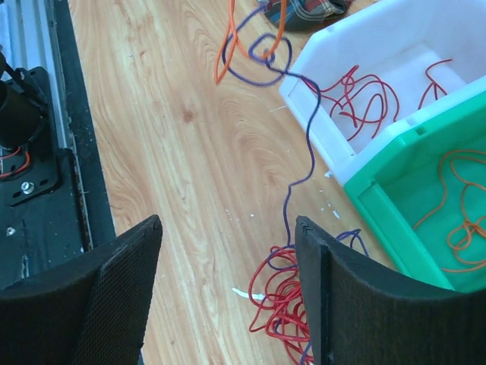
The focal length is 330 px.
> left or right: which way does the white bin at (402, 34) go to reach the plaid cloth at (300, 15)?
Left.
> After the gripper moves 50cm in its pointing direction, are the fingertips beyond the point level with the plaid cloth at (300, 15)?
Yes.
